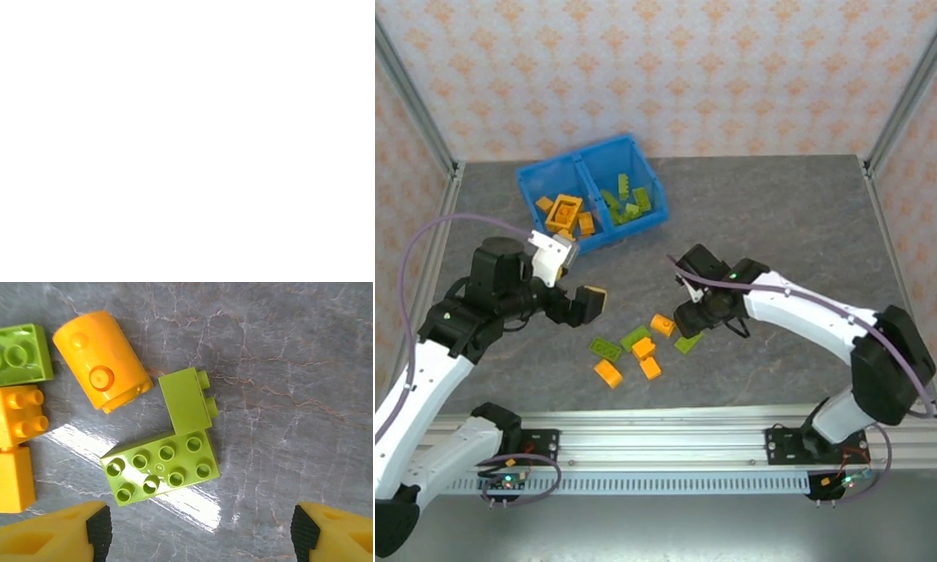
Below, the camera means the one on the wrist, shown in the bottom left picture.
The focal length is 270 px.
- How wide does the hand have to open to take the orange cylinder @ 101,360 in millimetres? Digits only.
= 33
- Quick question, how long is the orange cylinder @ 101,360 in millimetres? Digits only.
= 49
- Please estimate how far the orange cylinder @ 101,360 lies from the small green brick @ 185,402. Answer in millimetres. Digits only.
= 47
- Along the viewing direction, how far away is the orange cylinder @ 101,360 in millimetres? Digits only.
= 137
